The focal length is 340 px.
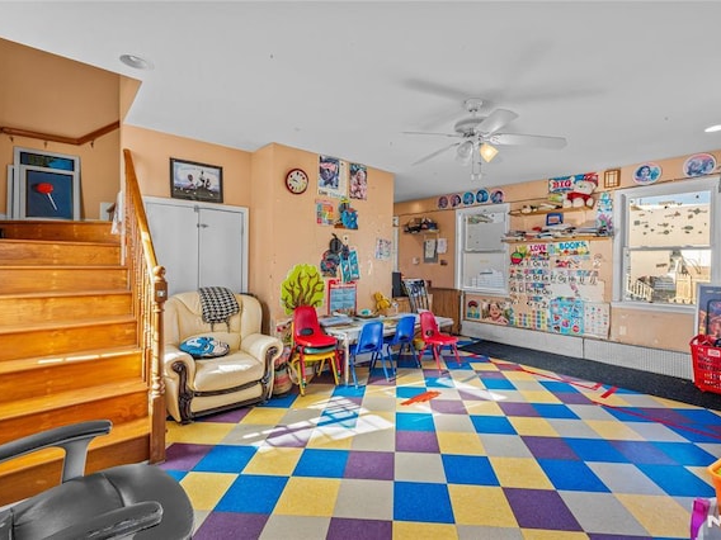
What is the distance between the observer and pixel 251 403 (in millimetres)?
3292

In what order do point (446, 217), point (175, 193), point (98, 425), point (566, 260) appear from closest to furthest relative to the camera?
point (98, 425)
point (175, 193)
point (566, 260)
point (446, 217)

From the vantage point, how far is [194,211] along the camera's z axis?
152 inches

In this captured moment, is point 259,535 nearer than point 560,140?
Yes

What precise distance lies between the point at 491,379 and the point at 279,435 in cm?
248

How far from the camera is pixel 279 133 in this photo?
360 cm

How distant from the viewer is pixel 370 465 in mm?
2327

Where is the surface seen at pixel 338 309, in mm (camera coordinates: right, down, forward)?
(-273, 518, 4475)

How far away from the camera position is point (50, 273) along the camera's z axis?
291cm

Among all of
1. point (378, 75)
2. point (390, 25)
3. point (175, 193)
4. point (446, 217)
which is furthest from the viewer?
point (446, 217)

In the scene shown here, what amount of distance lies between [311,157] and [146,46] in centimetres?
213

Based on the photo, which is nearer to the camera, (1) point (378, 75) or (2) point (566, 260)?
(1) point (378, 75)

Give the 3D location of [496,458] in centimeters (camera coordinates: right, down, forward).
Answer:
(97, 134, 239)

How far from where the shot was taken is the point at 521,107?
282 centimetres

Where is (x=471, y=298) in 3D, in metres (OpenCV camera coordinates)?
(2.01, 0.51, 6.08)

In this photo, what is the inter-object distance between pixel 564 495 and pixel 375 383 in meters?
2.15

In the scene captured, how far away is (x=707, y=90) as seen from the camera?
2.44m

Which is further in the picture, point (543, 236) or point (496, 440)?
point (543, 236)

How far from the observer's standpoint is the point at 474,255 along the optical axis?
607 cm

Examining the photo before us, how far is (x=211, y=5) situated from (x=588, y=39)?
210 centimetres

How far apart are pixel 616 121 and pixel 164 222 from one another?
4495 mm

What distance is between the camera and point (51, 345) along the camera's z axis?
2449mm

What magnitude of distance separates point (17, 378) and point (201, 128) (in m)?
2.52
